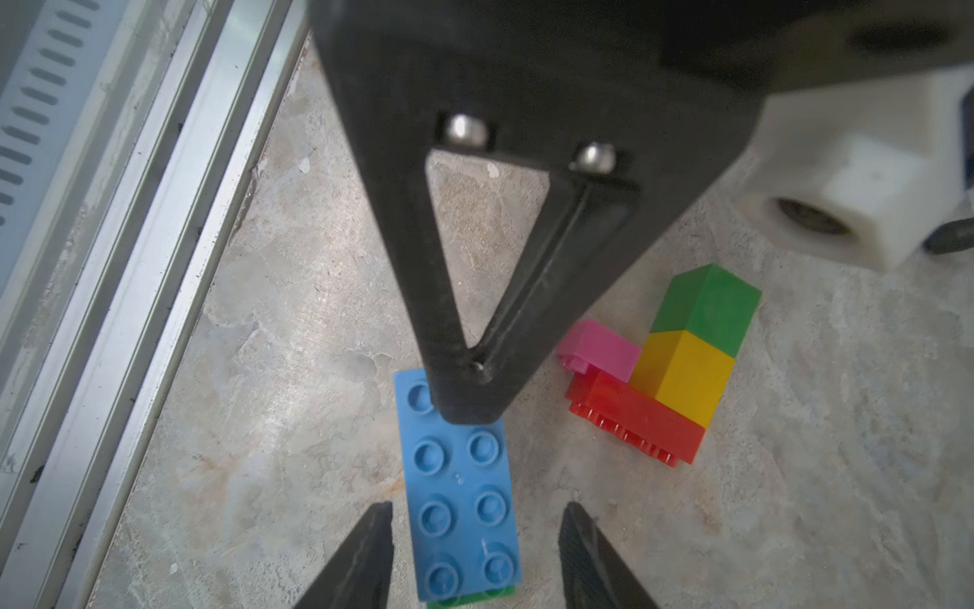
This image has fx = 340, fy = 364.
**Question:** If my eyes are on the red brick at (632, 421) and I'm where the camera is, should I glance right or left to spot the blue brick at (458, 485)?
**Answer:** left

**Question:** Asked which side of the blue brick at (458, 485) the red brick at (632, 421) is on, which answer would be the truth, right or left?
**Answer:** right

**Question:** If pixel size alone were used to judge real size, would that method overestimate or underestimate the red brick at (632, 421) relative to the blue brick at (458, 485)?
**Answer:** underestimate

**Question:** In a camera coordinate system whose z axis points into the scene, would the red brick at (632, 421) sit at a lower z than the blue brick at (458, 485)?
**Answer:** no

